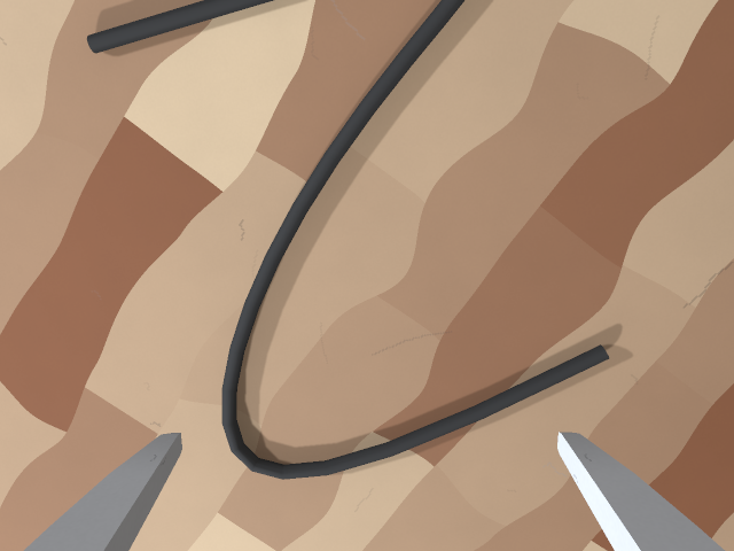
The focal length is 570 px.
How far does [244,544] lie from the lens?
25.1cm

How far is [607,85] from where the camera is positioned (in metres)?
0.197

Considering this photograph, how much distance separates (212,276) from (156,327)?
0.107ft

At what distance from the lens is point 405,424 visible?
23.3cm

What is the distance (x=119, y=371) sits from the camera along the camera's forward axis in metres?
0.230

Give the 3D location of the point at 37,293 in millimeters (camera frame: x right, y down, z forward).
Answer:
(-132, 7, 222)

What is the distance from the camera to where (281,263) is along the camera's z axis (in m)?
0.216

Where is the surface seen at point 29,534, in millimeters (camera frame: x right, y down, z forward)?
(-153, 117, 253)

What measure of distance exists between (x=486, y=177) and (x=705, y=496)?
0.162 meters

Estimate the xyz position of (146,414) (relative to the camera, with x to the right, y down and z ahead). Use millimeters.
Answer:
(-93, 58, 235)

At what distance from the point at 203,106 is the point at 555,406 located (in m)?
0.178

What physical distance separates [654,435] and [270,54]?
8.20 inches

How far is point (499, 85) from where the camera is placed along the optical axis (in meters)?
0.198

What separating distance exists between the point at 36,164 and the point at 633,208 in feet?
0.725

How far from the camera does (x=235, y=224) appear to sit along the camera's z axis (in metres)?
0.213

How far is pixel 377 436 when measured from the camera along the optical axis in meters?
0.235

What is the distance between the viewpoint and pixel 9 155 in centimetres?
20.8
